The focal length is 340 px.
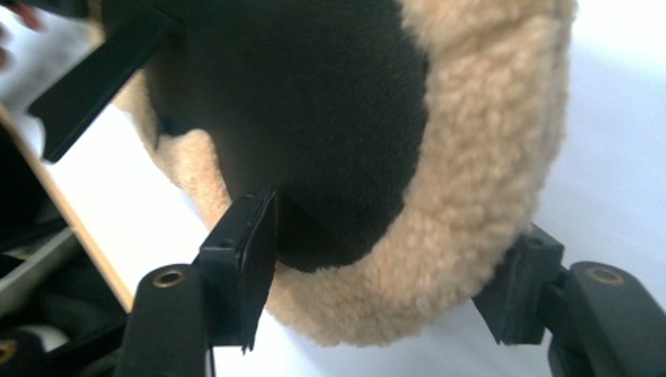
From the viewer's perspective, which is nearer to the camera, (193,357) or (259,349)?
(193,357)

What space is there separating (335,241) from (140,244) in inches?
6.16

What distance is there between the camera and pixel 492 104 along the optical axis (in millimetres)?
66

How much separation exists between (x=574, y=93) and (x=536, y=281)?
104 millimetres

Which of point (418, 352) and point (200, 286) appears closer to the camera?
point (200, 286)

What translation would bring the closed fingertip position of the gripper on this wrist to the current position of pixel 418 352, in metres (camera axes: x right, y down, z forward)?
(0.025, 0.058, 0.021)

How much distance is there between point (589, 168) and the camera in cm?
12.8

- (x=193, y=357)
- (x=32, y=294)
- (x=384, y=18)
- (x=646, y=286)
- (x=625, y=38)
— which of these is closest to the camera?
(x=193, y=357)

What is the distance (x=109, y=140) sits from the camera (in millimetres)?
239

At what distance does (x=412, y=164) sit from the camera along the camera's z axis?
0.081 metres

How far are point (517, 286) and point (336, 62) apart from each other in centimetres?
6.7

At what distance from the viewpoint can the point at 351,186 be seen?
0.300ft

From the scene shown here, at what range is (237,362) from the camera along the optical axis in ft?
0.528

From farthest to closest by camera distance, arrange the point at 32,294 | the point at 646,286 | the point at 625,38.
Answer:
the point at 32,294
the point at 625,38
the point at 646,286

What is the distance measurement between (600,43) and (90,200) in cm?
29.6

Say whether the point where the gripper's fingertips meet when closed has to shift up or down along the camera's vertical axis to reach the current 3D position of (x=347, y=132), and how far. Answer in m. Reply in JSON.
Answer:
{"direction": "up", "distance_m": 0.021}

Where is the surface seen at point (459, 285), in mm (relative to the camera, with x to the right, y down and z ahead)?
(28, 21, 74)

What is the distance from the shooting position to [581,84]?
13.6 cm

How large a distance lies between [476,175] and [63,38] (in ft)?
1.216

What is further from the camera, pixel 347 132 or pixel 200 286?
pixel 347 132

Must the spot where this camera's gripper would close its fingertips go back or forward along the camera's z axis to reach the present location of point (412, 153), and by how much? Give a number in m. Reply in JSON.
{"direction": "back", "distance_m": 0.032}

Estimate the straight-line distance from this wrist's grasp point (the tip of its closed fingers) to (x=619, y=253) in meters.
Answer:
0.093

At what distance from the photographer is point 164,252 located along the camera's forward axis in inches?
7.66

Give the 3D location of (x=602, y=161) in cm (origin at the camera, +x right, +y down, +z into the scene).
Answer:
(10.1, -1.0, 12.7)

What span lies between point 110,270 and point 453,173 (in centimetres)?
24.0

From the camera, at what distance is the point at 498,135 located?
67 mm

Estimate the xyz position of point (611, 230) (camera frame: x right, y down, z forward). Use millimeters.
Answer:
(99, 15, 120)
